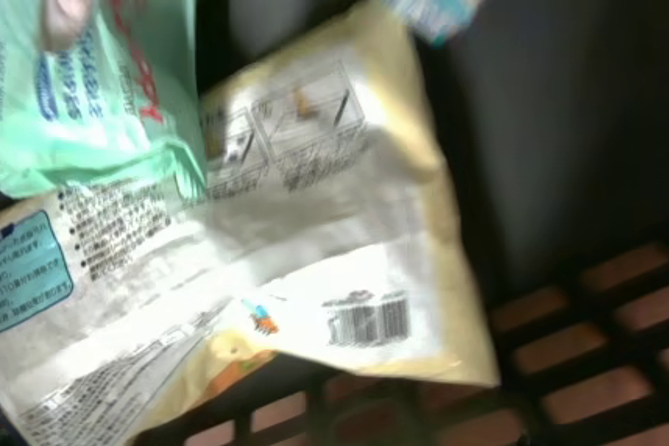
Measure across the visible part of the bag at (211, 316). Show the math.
Actual span ≈ 17.6 cm
Opposite edges: (16, 427), (449, 182)
Span in pixels = √((449 − 16)² + (427 − 182)²) = 498 px
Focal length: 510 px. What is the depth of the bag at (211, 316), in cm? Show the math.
Depth = focal length × actual span / span in pixels = 510 × 17.6 / 498 = 18.0 cm
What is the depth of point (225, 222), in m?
0.157
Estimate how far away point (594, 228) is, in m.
0.200
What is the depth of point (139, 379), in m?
0.193
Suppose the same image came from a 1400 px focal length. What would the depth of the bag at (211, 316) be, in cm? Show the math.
Depth = focal length × actual span / span in pixels = 1400 × 17.6 / 498 = 49.5 cm
